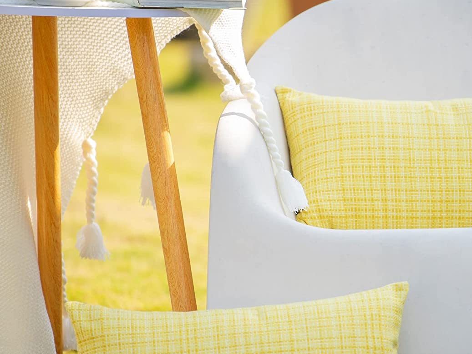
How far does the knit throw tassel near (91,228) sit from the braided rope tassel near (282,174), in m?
0.45
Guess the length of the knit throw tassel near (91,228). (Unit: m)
0.21
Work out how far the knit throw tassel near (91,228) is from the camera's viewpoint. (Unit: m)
2.68
